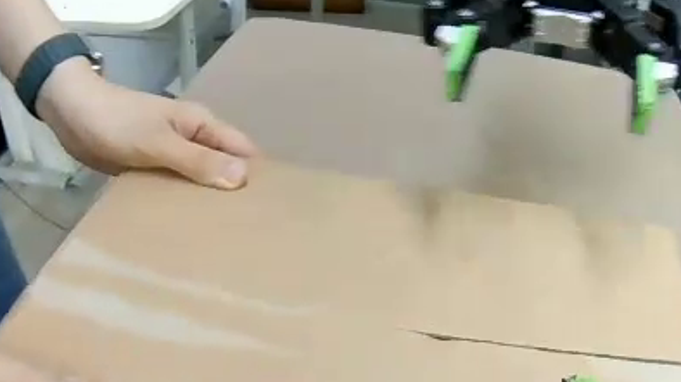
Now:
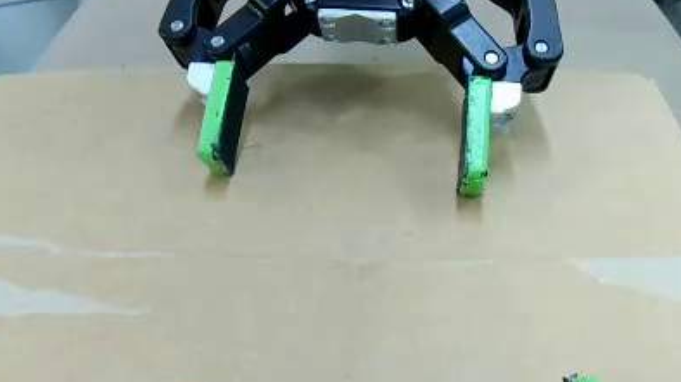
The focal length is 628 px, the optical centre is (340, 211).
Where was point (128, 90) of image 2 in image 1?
[278, 179]
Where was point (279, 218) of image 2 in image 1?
[392, 300]
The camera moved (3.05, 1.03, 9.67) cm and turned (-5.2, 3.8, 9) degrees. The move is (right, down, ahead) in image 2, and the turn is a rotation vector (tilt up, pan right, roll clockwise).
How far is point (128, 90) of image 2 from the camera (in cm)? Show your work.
In image 1: (278, 179)
Lens distortion: too large to triangulate
Depth by eye ≈ 27.6 cm
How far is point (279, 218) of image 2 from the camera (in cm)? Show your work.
In image 1: (392, 300)
Lens distortion: small
Corrected for the turn = (392, 300) rotated by (5.2, -3.8, -9) degrees = (359, 237)
Parallax in x = 359 − 279 = 80 px
Pixels from centre = 359 − 340 = 19 px
Depth = (focal length × move right − pixels from centre × move ahead) / parallax = (628 × 3.05 − 19 × 9.67) / 80 = (1915.4 − 183.73) / 80 = 1731.67 / 80 = 21.6 cm
